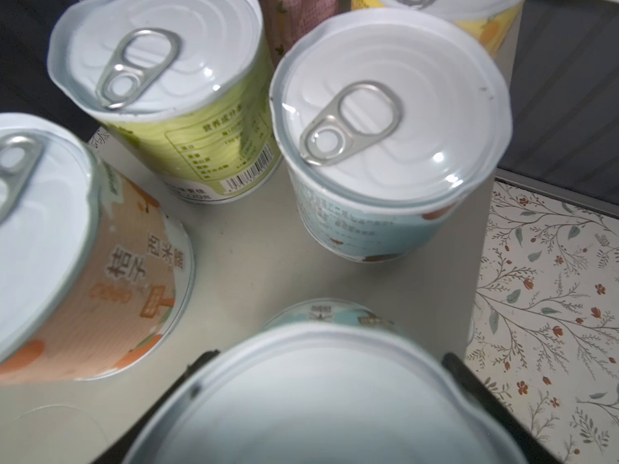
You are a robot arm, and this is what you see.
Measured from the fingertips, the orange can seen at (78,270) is 77 mm away.
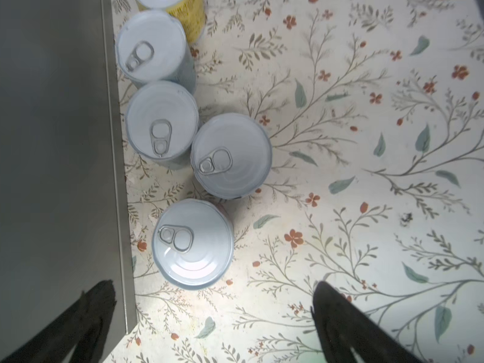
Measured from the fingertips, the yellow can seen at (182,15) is 257 mm away.
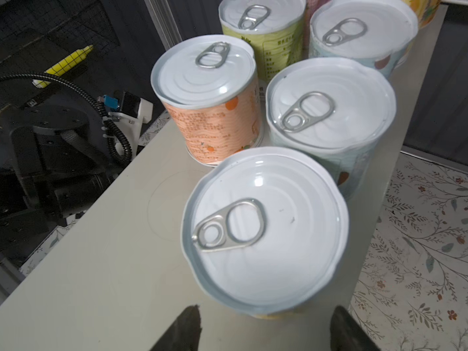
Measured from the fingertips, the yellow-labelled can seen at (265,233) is 34 mm away.
